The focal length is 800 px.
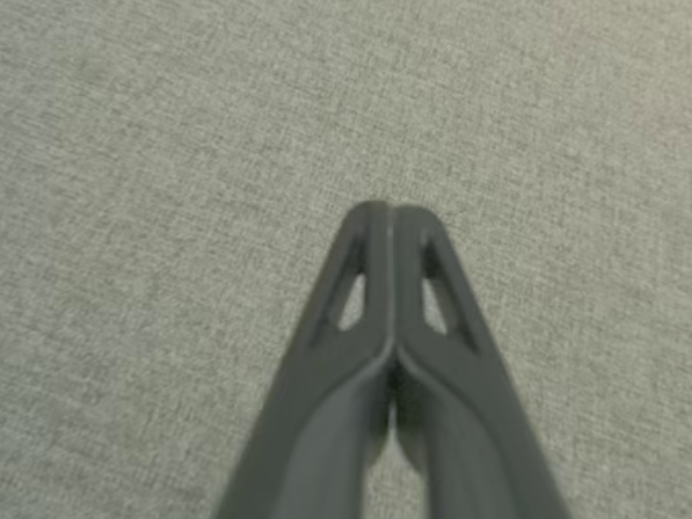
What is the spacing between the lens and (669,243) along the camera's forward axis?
21.3 centimetres

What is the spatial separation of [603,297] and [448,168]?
5.1cm

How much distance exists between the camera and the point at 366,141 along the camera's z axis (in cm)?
20.4

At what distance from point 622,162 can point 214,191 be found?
117 millimetres

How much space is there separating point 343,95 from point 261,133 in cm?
2.7

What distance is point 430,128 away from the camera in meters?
0.21

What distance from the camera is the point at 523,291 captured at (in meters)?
0.19

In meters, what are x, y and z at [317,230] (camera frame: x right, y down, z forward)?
(-0.007, -0.007, 0.187)

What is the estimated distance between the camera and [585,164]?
22.0 cm

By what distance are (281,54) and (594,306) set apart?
104 mm

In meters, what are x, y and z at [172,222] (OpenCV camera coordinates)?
(-0.039, -0.009, 0.180)

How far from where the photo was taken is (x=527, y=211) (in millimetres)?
206

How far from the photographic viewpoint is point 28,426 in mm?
153

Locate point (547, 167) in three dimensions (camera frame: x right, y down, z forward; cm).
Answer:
(5.5, -2.5, 21.6)

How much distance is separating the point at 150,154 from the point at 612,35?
0.16m

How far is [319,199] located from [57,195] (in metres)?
0.06

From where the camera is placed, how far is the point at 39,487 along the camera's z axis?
0.489 ft

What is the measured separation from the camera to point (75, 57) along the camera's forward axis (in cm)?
19.5
